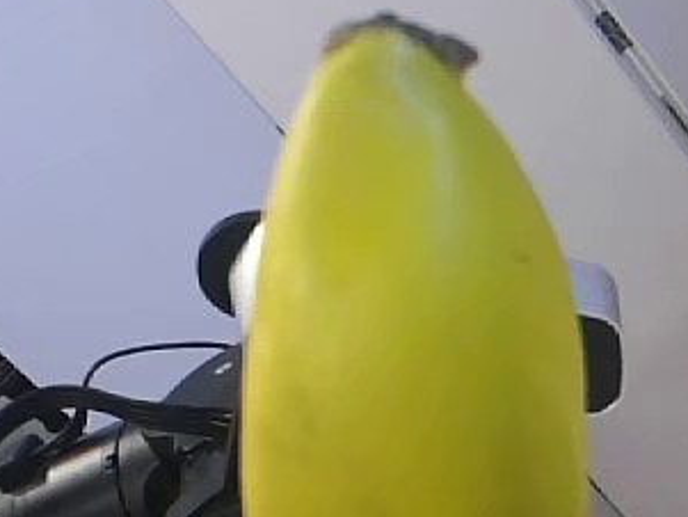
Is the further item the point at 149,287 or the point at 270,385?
the point at 149,287

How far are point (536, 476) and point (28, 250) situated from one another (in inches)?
44.97

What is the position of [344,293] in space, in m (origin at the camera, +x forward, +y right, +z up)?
(0.090, 0.000, -0.003)

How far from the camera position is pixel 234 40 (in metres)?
1.12

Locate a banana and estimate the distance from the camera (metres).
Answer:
[412, 348], 0.088 metres

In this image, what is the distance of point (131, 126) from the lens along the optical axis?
3.812 ft

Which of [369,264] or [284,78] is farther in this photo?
[284,78]

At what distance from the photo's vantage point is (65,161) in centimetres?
116.4

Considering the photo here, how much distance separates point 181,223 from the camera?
119.0 cm

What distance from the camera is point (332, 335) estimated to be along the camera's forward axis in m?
0.09

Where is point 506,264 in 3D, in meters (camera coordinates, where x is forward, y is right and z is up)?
(0.092, 0.013, 0.000)

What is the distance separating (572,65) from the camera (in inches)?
44.21

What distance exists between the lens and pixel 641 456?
4.106 feet

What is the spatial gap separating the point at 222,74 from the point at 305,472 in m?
1.08

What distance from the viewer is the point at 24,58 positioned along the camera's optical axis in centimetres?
113.6

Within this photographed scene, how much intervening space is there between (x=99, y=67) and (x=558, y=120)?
46.0 centimetres

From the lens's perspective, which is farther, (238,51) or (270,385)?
(238,51)

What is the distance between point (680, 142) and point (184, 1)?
1.699ft
